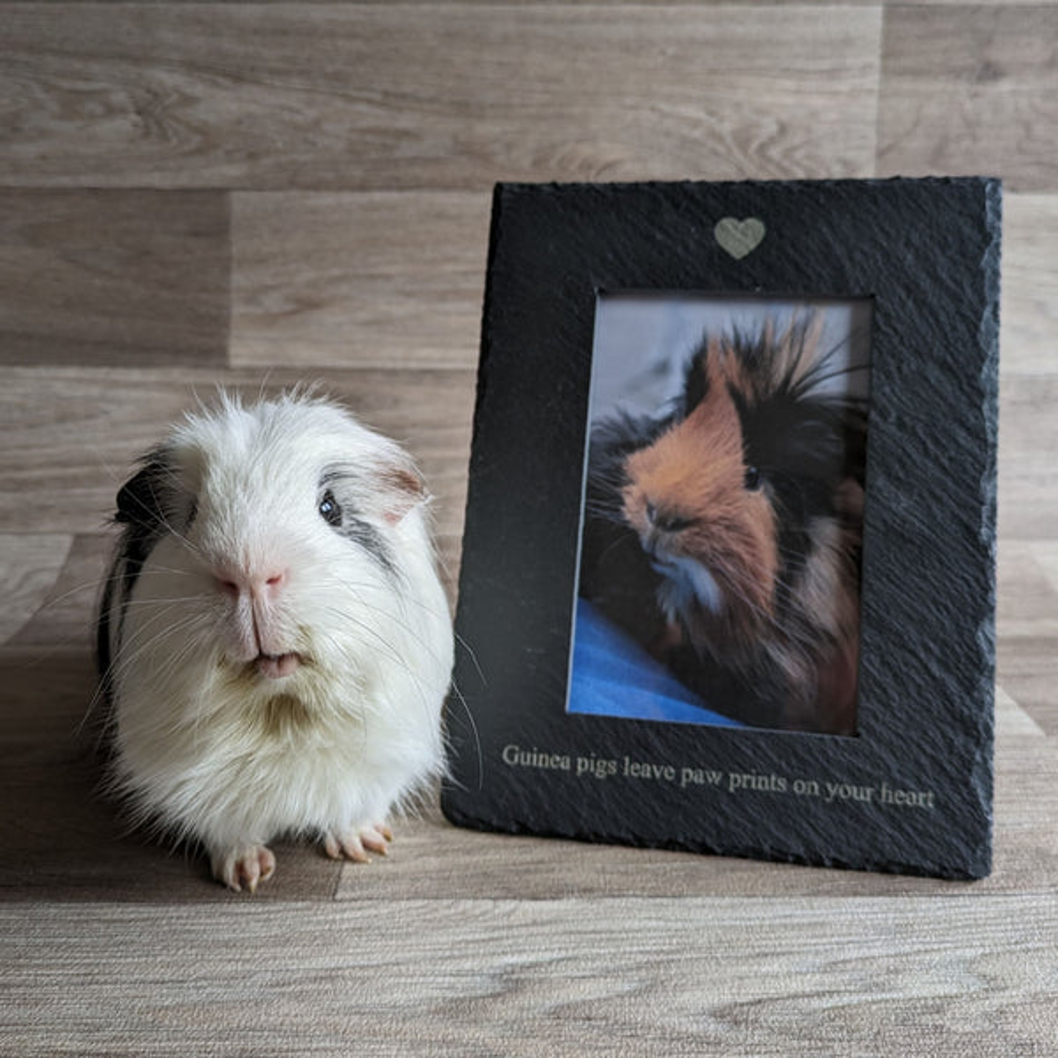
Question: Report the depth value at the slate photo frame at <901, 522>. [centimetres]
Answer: 56.4 centimetres

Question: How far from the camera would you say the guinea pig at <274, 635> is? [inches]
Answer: 19.9 inches

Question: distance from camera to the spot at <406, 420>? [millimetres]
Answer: 745 millimetres

